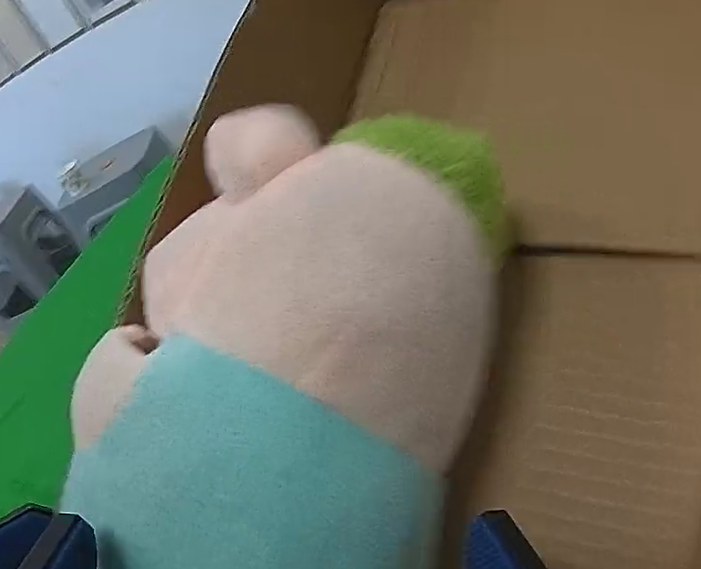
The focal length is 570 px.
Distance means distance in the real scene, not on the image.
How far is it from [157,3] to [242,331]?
1.572 metres

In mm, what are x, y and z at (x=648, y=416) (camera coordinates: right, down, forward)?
(75, 30, 126)

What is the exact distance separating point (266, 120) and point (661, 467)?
0.136m

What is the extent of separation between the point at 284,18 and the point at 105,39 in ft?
5.356

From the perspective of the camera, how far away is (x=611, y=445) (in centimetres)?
12.6

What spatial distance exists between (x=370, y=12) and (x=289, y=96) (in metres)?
0.091

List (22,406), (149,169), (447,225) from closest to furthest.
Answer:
(447,225)
(22,406)
(149,169)

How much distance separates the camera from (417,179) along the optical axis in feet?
0.425

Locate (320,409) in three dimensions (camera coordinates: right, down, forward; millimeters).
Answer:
(-5, 24, 106)

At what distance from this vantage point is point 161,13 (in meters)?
1.398

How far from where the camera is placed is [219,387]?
0.346 feet

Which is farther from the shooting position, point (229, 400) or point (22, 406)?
point (22, 406)

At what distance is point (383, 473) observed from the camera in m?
0.108

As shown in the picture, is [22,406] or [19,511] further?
[22,406]

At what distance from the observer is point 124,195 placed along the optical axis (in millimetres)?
1439

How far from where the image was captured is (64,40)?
1587mm

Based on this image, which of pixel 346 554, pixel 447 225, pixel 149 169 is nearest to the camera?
pixel 346 554

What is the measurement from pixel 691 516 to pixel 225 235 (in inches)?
5.19

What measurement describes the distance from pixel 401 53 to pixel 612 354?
17.2cm

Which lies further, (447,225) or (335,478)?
(447,225)

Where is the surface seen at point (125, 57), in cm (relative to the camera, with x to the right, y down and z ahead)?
(-66.0, -72.3, 156.4)

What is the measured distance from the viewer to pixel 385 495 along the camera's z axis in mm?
107

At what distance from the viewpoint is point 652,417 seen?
12.5cm
